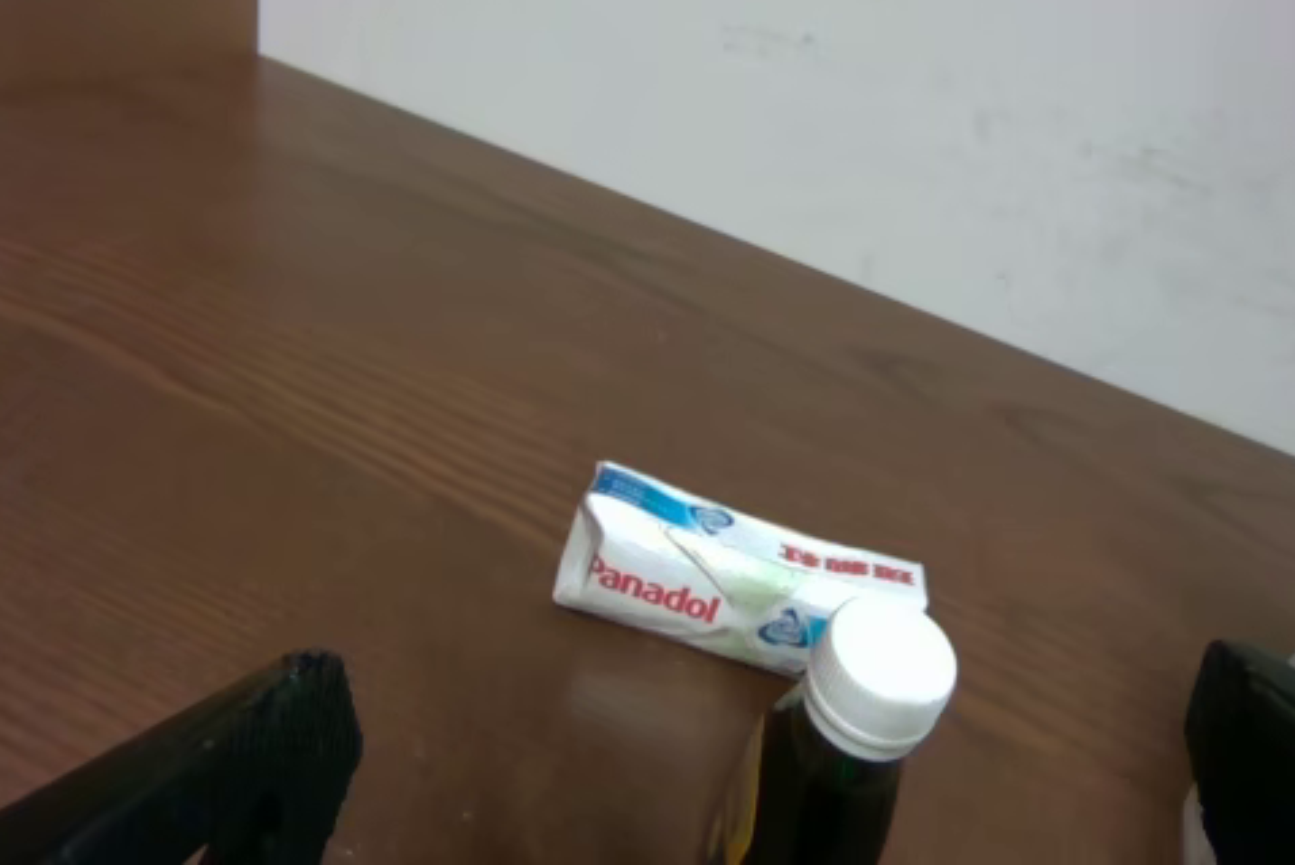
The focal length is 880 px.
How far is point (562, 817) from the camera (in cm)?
25.3
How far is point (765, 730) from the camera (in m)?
0.206
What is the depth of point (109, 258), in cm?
41.4
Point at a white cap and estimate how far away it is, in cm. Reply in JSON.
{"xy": [881, 676], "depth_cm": 18.3}
